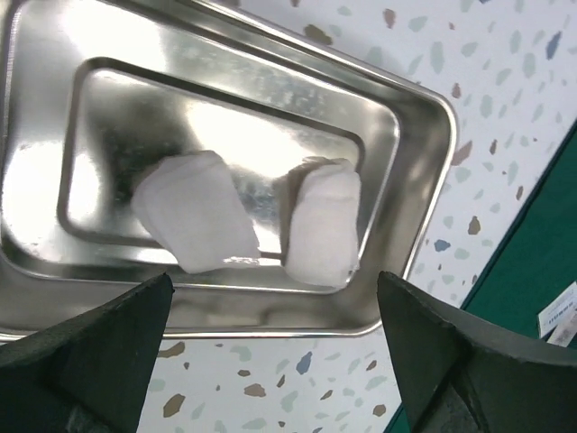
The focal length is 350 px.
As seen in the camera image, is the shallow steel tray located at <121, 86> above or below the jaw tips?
Above.
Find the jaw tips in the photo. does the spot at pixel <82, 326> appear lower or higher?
Lower.
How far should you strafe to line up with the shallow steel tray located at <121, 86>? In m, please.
0.08 m left.
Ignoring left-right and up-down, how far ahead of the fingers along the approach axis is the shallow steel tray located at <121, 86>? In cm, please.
Approx. 8 cm.
